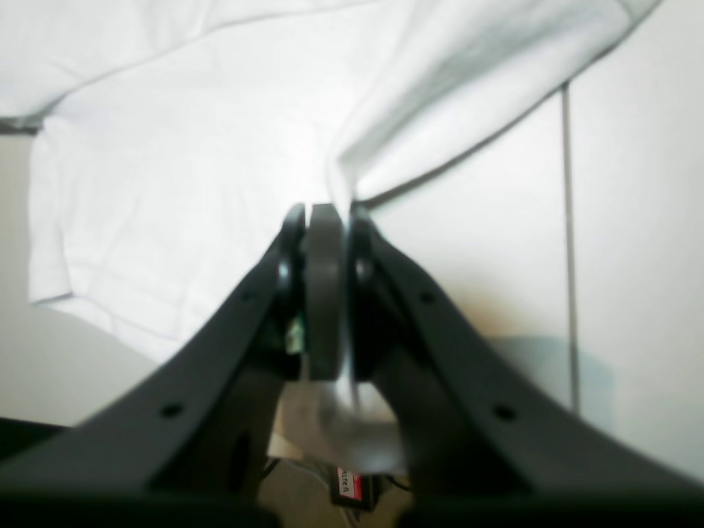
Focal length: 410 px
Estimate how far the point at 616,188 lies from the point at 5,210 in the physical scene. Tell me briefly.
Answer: Measured in 3D, the distance from the point at 5,210 to the point at 616,188 is 27.6 centimeters.
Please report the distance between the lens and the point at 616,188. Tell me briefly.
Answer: The range from the camera to the point at 616,188 is 11.6 centimeters.
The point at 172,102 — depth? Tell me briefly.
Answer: Looking through the camera, the point at 172,102 is about 17.0 centimeters away.
